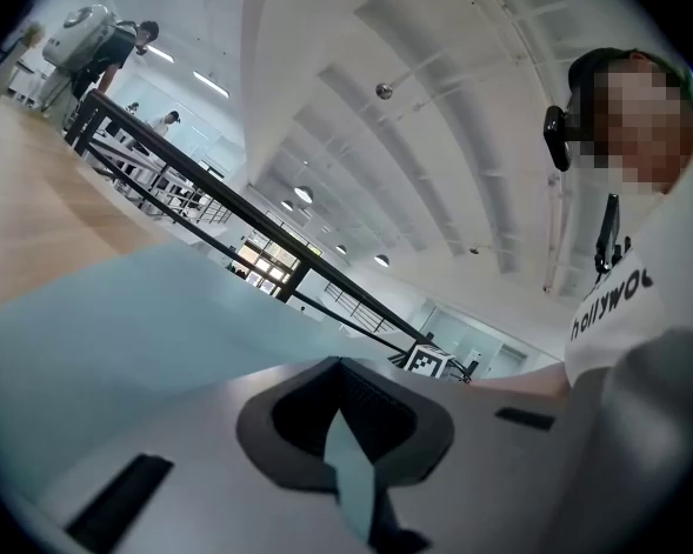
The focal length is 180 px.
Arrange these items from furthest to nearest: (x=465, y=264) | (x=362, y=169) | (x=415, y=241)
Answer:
1. (x=415, y=241)
2. (x=465, y=264)
3. (x=362, y=169)

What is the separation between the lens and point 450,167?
2.480m

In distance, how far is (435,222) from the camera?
3811 millimetres

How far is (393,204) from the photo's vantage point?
4.265 m

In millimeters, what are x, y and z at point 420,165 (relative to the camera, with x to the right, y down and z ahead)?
(1451, -2159, 2972)

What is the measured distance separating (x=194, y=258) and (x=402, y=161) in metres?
3.679

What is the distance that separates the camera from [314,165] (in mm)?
4043

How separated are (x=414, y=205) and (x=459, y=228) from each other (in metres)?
1.168

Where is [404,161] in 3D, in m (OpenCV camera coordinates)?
(1.127, -2.220, 2.991)

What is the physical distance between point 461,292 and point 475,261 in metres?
0.906

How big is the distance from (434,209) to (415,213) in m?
0.529

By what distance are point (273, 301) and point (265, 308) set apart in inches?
5.12

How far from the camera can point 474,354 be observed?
3728 millimetres

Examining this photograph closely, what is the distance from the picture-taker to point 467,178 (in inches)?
93.98

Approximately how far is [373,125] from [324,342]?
3.524m

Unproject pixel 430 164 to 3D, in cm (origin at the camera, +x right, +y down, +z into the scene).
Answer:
(151.9, -202.6, 272.0)

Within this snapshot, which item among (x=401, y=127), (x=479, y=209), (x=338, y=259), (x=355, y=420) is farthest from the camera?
(x=338, y=259)

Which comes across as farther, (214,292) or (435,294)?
(435,294)

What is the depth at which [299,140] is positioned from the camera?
136.19 inches

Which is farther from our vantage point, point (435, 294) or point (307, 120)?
point (435, 294)

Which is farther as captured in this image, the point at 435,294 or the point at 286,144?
the point at 435,294

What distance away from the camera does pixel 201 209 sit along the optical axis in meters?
3.075

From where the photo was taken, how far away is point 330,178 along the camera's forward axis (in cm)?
430.7
